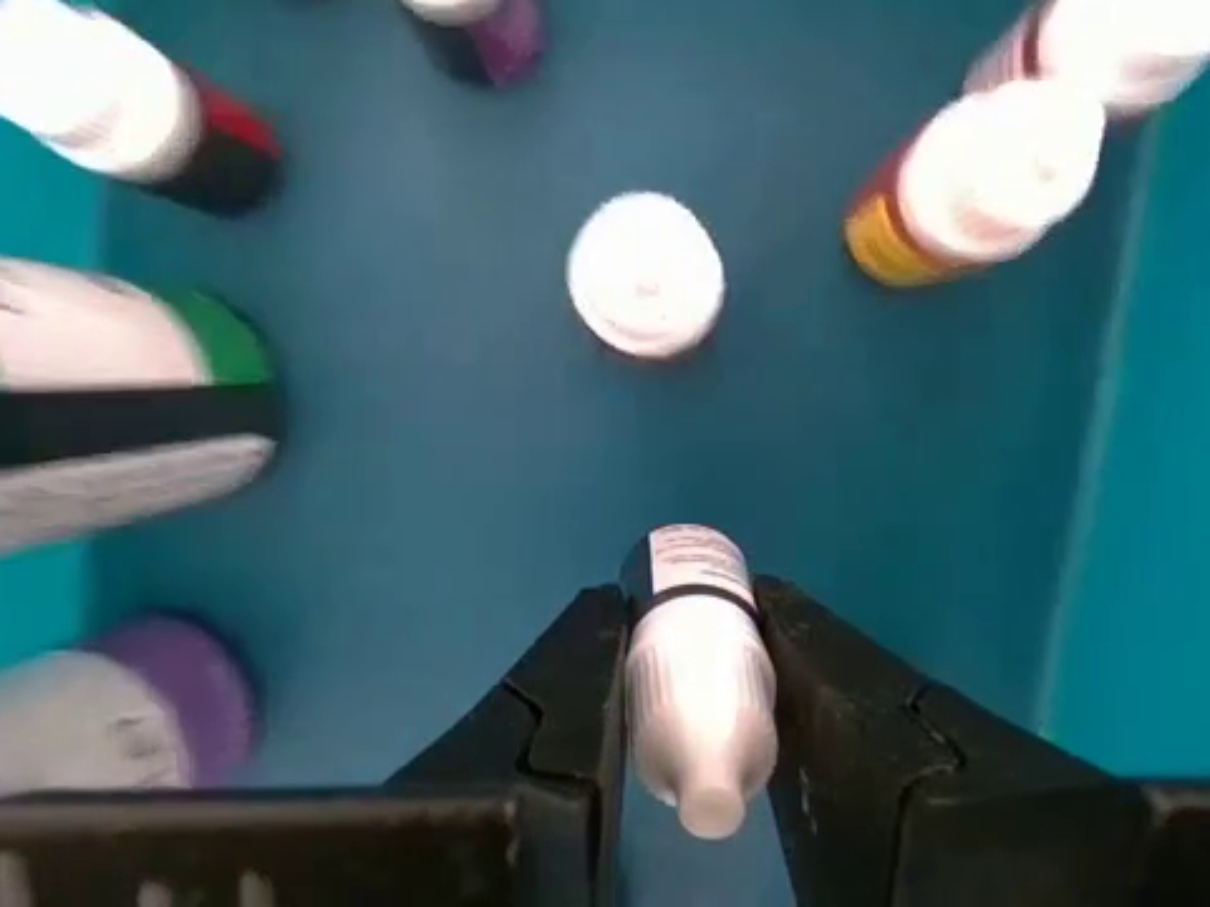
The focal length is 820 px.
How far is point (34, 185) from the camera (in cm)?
12.3
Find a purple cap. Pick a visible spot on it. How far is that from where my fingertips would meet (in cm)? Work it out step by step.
Where the fingertips would meet: pixel (677, 604), depth: about 11.0 cm
Purple cap: pixel (167, 651), depth: about 12.7 cm
Ahead = object depth - fingertip depth = 12.7 - 11.0 = 1.7 cm
Right of the fingertips: about -7.8 cm
Down from the fingertips: about 1.1 cm
Total distance = sqrt(ahead^2 + right^2 + down^2) = sqrt(1.7^2 + (-7.8)^2 + 1.1^2) = 8.1 cm
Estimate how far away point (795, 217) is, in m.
0.129
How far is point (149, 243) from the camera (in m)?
0.135
